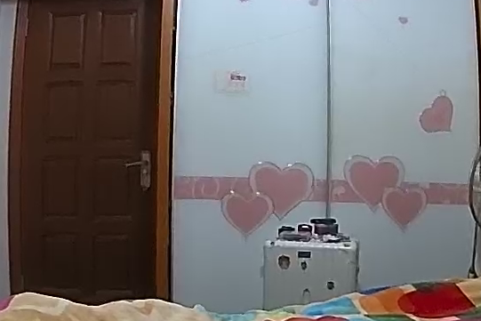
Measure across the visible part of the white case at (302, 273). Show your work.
Physical size ≈ 35.7 cm
Endpoints: (262, 274), (357, 272)
Apparent size = √((357 - 262)² + (274 - 272)²) = 95 px
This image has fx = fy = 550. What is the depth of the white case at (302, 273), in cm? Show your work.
Depth = focal length × physical size / apparent size = 550 × 35.7 / 95 = 206.7 cm
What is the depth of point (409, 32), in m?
2.344
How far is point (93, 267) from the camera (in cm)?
288.2
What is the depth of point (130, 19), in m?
2.800
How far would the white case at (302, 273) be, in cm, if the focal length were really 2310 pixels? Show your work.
Depth = focal length × physical size / apparent size = 2310 × 35.7 / 95 = 868.1 cm
